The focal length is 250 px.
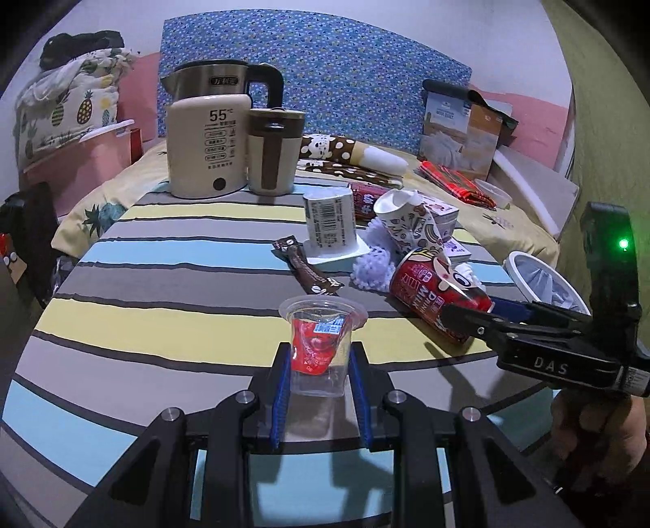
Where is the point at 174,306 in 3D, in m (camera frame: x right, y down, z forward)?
(-0.121, 0.017, 0.177)

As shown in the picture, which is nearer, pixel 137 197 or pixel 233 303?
pixel 233 303

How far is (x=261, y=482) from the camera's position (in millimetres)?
98

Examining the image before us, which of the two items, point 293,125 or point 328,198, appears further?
point 293,125

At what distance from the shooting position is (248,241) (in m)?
0.262

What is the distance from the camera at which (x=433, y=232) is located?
0.218 m

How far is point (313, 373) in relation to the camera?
0.339 feet

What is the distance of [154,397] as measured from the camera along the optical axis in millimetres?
119

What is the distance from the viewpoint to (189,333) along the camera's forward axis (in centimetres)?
16.2

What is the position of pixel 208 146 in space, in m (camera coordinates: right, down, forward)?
(-0.163, -0.196, 0.288)

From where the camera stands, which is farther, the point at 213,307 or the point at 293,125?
the point at 293,125

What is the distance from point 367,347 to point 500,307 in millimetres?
123

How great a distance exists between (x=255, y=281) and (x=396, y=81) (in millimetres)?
1587

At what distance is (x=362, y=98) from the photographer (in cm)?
115.8

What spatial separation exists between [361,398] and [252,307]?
134 mm

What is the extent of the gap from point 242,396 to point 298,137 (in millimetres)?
359

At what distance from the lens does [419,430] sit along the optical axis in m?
0.061
